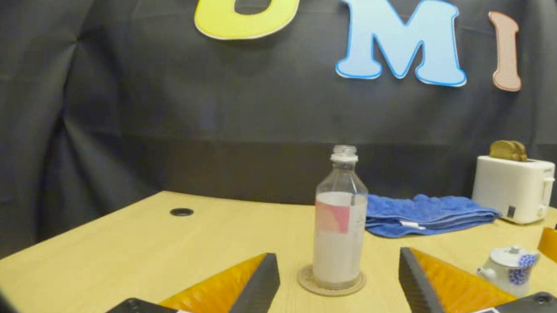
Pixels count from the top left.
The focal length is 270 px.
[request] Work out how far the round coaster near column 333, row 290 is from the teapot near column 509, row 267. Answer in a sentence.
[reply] It's about 222 mm.
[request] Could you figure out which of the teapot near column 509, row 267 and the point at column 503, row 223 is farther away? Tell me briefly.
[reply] Probably the point at column 503, row 223.
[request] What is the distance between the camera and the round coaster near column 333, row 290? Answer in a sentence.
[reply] It's about 298 mm away.
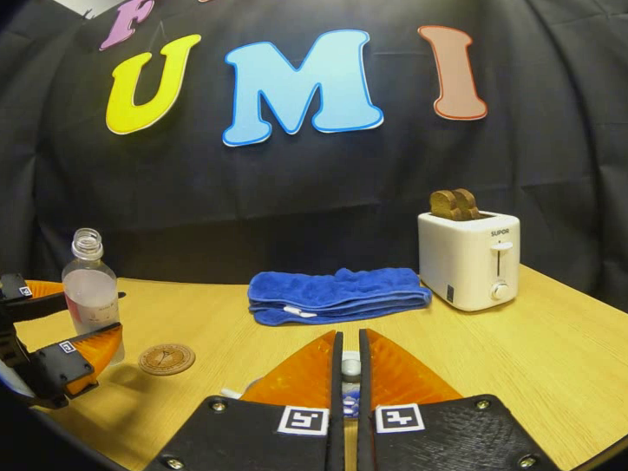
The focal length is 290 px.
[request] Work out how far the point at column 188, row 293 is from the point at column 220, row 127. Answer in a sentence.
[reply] It's about 471 mm.
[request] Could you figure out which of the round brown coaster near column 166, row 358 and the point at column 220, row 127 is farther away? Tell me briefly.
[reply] Probably the point at column 220, row 127.
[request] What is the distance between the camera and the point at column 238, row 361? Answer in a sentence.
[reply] It's about 339 mm away.
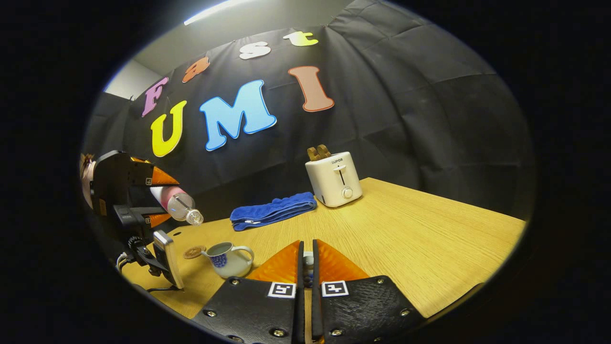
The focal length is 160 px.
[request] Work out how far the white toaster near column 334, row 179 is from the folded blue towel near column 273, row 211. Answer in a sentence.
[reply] It's about 242 mm.
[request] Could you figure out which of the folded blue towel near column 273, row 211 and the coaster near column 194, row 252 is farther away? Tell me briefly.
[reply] Probably the folded blue towel.
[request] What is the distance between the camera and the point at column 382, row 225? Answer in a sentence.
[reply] It's about 260 mm away.
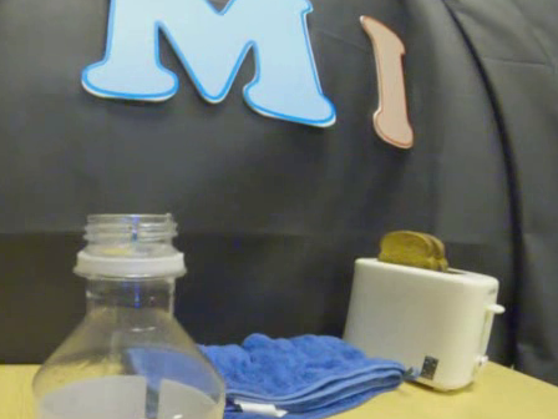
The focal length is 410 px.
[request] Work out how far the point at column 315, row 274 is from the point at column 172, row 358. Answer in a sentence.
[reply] It's about 533 mm.
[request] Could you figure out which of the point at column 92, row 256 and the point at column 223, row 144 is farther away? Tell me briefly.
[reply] Probably the point at column 223, row 144.
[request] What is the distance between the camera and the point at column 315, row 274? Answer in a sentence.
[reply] It's about 622 mm away.
